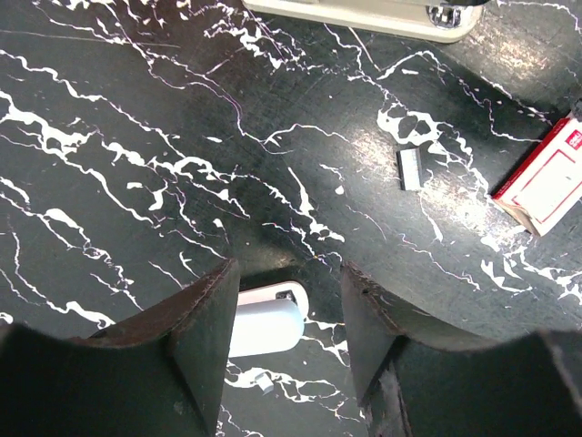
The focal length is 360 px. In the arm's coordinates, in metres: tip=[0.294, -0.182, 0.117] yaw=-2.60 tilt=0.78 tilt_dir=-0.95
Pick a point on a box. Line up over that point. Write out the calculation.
Box: at (538, 195)
Where the gripper would land: (301, 235)
Error right in the picture ≈ 0.156 m
Error up in the picture ≈ 0.031 m
Picture right, in the arm's axes = (cos(yaw), sin(yaw)) = (cos(-2.60), sin(-2.60)) = (-0.857, -0.516)
Picture up, in the arm's axes = (-sin(yaw), cos(yaw)) = (0.516, -0.857)
Move = error right × picture right + error up × picture up = 0.156 × (-0.857, -0.516) + 0.031 × (0.516, -0.857) = (-0.118, -0.107) m
New position = tip + move = (0.294, -0.182) + (-0.118, -0.107) = (0.176, -0.289) m
Length of the move = √((-0.118)² + (-0.107)²) = 0.159 m
Lined up before the move (within 0.02 m)? 0.159 ≥ 0.02, so no
